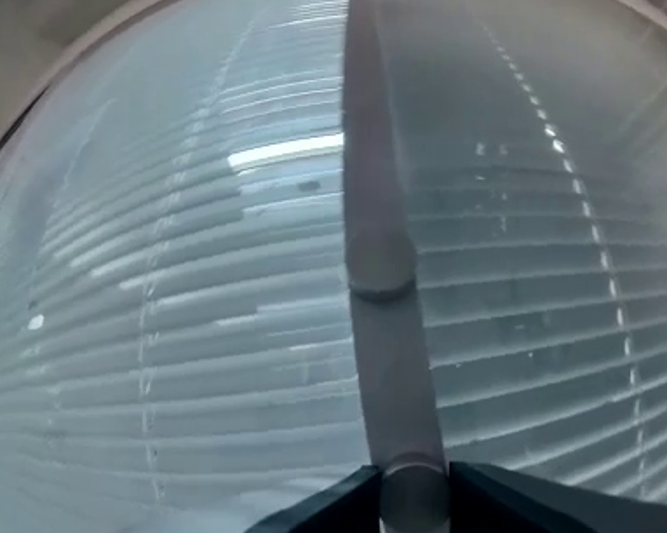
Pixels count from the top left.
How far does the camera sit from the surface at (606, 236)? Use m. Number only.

0.140

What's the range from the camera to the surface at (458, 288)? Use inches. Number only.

5.9

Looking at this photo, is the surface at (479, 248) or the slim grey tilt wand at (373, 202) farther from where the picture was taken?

surface at (479, 248)

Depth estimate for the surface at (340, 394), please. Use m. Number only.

0.135

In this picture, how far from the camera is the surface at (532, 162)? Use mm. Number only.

178

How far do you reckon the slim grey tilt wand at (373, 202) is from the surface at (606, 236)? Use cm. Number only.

18.9

